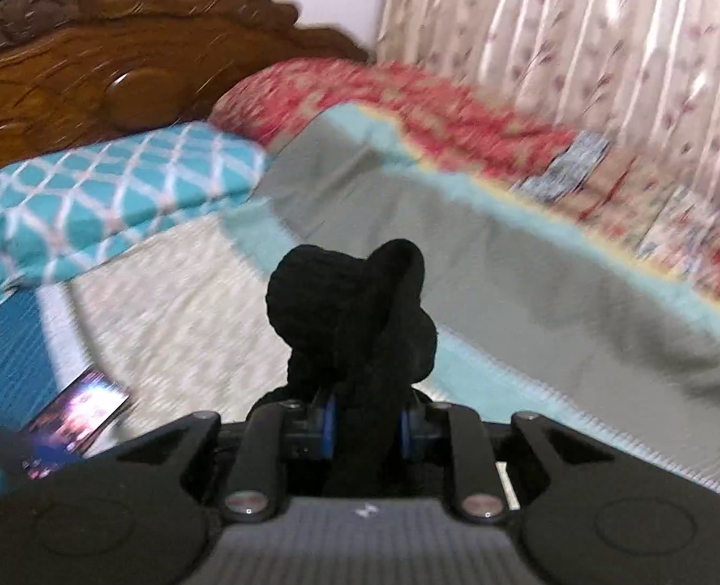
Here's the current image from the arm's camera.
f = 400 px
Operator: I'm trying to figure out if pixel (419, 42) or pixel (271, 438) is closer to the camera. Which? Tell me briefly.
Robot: Between pixel (419, 42) and pixel (271, 438), the one closer to the camera is pixel (271, 438).
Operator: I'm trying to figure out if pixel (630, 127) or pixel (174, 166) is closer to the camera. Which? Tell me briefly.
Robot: Between pixel (630, 127) and pixel (174, 166), the one closer to the camera is pixel (174, 166).
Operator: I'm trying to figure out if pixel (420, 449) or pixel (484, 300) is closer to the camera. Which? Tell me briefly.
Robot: Between pixel (420, 449) and pixel (484, 300), the one closer to the camera is pixel (420, 449).
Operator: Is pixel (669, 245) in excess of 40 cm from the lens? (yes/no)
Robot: yes
